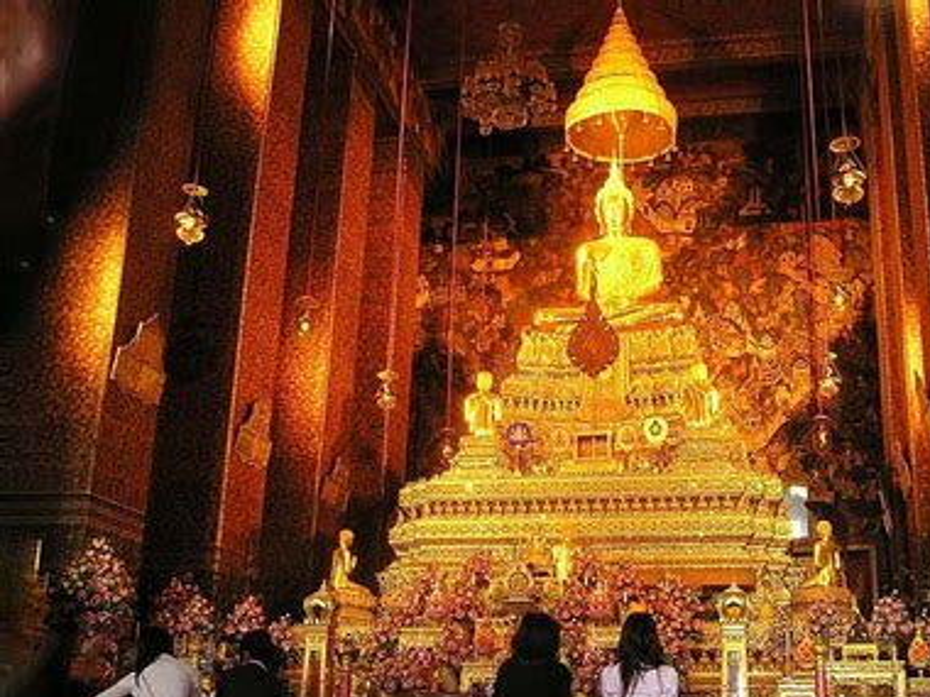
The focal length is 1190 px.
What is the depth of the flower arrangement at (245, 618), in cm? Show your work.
Edges: (224, 619), (267, 619)
Physical size ~ 28.1 cm
Size in the image = 267 - 224 = 43 px
Depth = focal length * physical size / size in the image = 1190 * 28.1 / 43 = 777.7 cm
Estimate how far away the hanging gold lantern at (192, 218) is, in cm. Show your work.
Edges: (190, 182), (190, 246)
Physical size ~ 38.3 cm
Size in the image = 246 - 182 = 64 px
Depth = focal length * physical size / size in the image = 1190 * 38.3 / 64 = 712.1 cm
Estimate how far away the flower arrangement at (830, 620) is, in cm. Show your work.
Edges: (806, 623), (855, 623)
Physical size ~ 31.1 cm
Size in the image = 855 - 806 = 49 px
Depth = focal length * physical size / size in the image = 1190 * 31.1 / 49 = 755.3 cm
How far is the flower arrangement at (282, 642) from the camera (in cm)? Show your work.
Edges: (275, 618), (294, 662)
Physical size ~ 31.9 cm
Size in the image = sqrt((294 - 275)**2 + (662 - 618)**2) = 48 px
Depth = focal length * physical size / size in the image = 1190 * 31.9 / 48 = 790.9 cm
